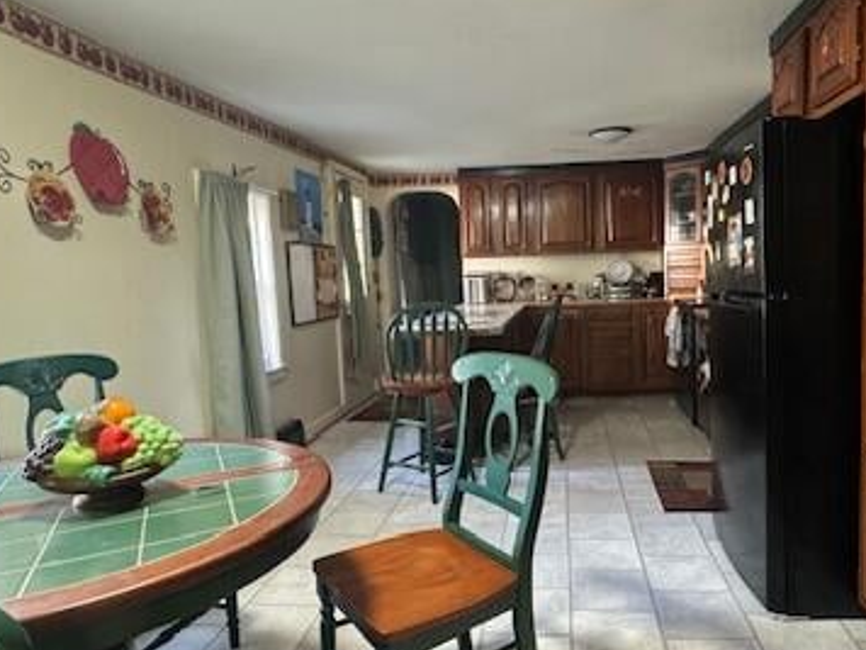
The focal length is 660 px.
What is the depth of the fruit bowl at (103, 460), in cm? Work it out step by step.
Endpoints: (45, 427), (144, 492)
Real size ~ 23.7 cm
Size in pixels = sqrt((144 - 45)**2 + (492 - 427)**2) = 118 px
Depth = focal length * real size / size in pixels = 660 * 23.7 / 118 = 132.6 cm
